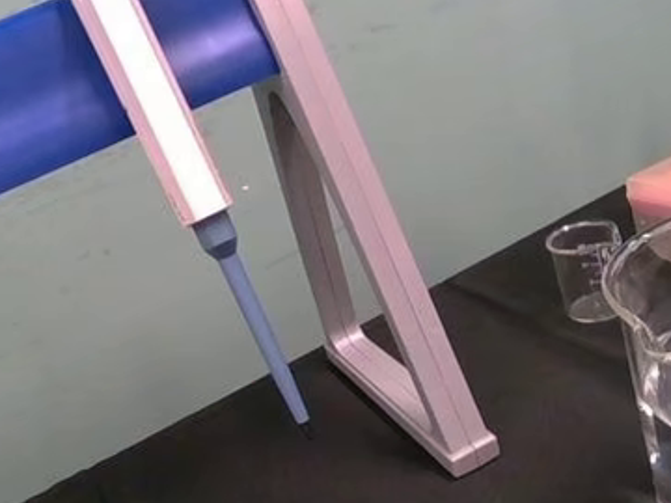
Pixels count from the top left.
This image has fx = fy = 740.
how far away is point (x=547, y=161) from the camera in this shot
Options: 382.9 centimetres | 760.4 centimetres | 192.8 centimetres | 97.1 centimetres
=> 97.1 centimetres
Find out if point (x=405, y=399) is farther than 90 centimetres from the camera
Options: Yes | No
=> No
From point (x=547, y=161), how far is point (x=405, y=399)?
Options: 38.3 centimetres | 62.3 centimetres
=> 62.3 centimetres
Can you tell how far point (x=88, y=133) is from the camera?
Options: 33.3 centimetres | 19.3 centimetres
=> 33.3 centimetres
